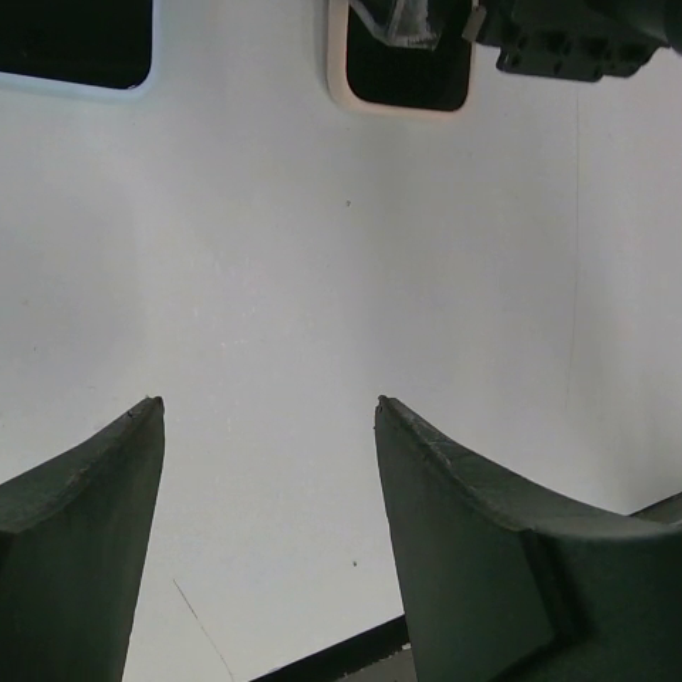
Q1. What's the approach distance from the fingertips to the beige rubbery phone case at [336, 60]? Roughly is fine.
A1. 0.16 m

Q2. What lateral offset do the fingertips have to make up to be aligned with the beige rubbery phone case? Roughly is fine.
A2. right: 0.03 m

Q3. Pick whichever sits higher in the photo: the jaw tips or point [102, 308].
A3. point [102, 308]

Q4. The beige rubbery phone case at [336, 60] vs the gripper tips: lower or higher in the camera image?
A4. higher

